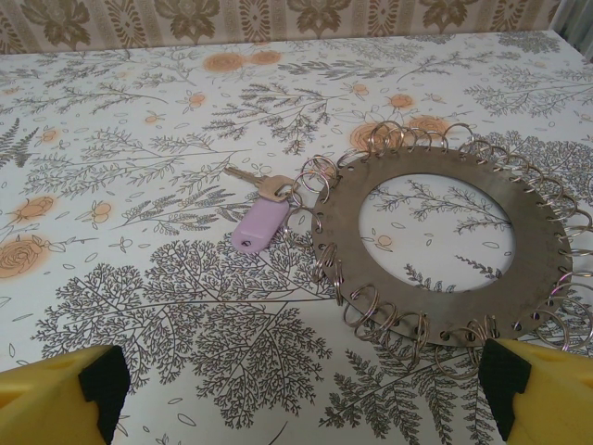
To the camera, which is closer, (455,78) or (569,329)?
(569,329)

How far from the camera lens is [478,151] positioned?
253 mm

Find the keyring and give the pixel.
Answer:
(338, 219)

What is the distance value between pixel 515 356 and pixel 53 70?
1.422 ft

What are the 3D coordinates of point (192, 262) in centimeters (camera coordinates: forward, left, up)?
(20.0, 5.9, -2.2)

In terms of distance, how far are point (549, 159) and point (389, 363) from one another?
0.188 metres

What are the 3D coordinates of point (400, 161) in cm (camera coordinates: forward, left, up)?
(24.4, -6.8, 4.1)

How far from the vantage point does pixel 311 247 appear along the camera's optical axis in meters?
0.205

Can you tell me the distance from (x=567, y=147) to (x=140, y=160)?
303mm

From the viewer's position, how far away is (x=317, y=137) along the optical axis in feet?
0.881

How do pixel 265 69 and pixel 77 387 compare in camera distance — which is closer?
pixel 77 387

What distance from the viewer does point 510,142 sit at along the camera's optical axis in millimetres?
258

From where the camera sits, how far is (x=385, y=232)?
0.686ft

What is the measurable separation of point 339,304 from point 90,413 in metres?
0.121

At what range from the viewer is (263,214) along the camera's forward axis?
219mm

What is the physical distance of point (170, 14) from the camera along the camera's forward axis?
1.280 feet

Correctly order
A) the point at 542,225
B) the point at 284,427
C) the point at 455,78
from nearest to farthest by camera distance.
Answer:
the point at 284,427
the point at 542,225
the point at 455,78

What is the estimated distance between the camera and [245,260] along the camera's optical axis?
0.655 ft
